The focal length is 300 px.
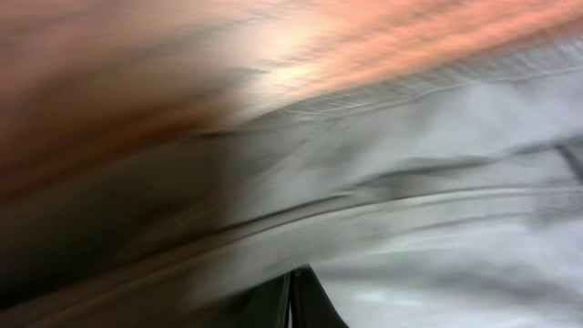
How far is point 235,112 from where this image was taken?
0.335ft

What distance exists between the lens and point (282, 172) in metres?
0.11

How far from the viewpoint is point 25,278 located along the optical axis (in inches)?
3.45

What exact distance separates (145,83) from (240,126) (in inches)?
1.31

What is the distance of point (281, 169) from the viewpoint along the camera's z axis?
109 millimetres

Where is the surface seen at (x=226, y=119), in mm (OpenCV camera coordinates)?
(-23, -15, 102)

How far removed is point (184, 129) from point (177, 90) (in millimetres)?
13

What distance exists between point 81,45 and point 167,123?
3.3 cm

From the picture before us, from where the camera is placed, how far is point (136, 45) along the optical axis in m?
0.09

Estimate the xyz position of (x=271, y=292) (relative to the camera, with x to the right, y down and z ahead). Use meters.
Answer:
(-0.005, 0.029, 0.068)

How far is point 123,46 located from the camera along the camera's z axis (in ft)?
0.30

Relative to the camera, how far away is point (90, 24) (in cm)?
8.6

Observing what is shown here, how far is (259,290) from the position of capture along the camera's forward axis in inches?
2.72

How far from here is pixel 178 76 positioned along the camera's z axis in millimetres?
97

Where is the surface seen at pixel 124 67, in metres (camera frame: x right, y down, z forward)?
(-0.053, -0.030, 0.092)
